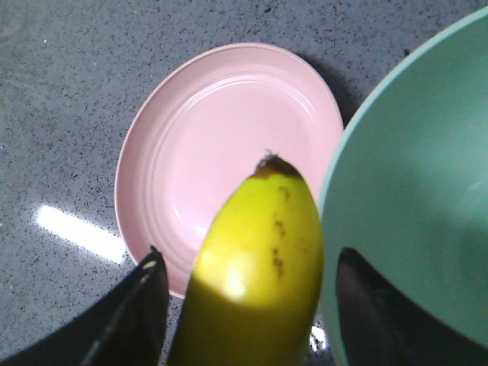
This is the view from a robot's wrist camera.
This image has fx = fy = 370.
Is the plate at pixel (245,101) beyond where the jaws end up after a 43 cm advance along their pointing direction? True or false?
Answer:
False
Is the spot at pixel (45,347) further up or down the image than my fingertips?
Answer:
Down
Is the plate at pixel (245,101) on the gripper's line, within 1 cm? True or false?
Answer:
False
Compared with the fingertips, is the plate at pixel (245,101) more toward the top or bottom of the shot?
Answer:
Top
